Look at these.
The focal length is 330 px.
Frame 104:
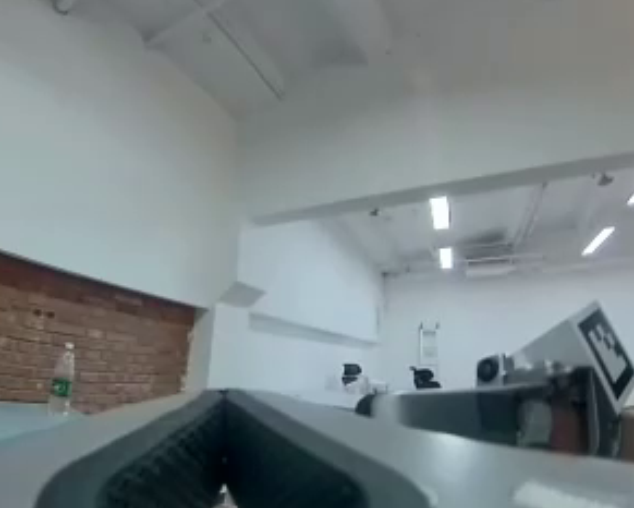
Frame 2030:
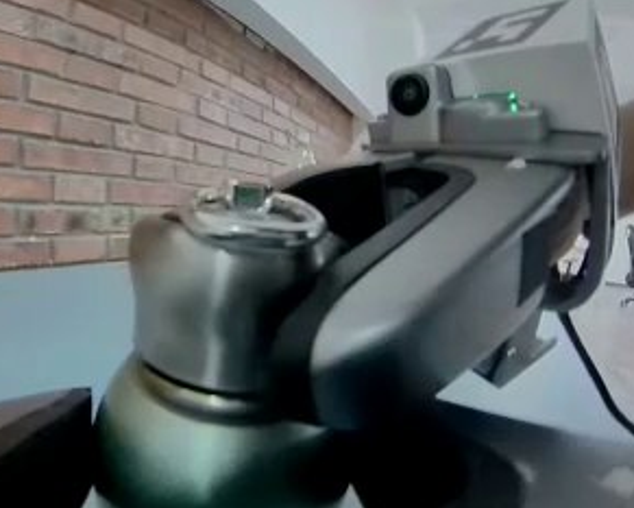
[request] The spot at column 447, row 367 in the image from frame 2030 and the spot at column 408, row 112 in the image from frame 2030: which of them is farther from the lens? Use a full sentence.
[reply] Depth comparison of the spot at column 447, row 367 in the image from frame 2030 and the spot at column 408, row 112 in the image from frame 2030: the farther is the spot at column 408, row 112 in the image from frame 2030.
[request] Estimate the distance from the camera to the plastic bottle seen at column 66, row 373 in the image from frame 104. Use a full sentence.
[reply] The photo places the plastic bottle seen at column 66, row 373 in the image from frame 104 at a depth of 1.08 m.
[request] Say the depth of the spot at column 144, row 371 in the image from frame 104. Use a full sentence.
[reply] Seen from the camera, the spot at column 144, row 371 in the image from frame 104 lies at a depth of 1.74 m.
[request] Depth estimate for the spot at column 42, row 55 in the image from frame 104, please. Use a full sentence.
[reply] The spot at column 42, row 55 in the image from frame 104 is at a depth of 1.08 m.
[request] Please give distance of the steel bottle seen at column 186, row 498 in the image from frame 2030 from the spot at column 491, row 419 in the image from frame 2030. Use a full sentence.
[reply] The steel bottle seen at column 186, row 498 in the image from frame 2030 and the spot at column 491, row 419 in the image from frame 2030 are 0.08 m apart.
